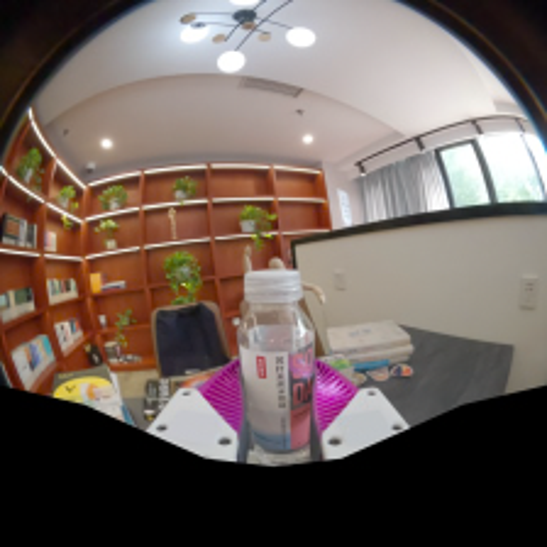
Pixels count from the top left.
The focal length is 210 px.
<question>Tell me how far into the scene the white partition located at (440, 269) sits, measured from the camera. Use centimetres. No need to be exact. Number only.</question>
<answer>56</answer>
<question>which is deeper the chair located at (186, 335) or the spot at (391, 304)</question>
<answer>chair located at (186, 335)</answer>
<question>What is the distance between the chair located at (186, 335) and the white partition located at (440, 269), measured point to point (centimetres)? No need to be exact. Number only.</question>
<answer>110</answer>
<question>If you measured from the camera, would the spot at (379, 150) or the spot at (406, 133) be closer?</question>
<answer>spot at (406, 133)</answer>
<question>Can you tell how far the spot at (277, 203) is from the camera (centimetres)? No need to be exact. Number only.</question>
<answer>254</answer>
<question>Please tell me the depth of the spot at (152, 130) as seen from the camera. Use centimetres. No need to be exact. Number only.</question>
<answer>142</answer>
<question>Where along the depth axis is the spot at (377, 150), counting from the camera (centimetres)? No need to be exact. Number only.</question>
<answer>226</answer>
<question>So how far away from us is the spot at (413, 316) in this picture (centimetres)? No need to be exact. Number only.</question>
<answer>68</answer>
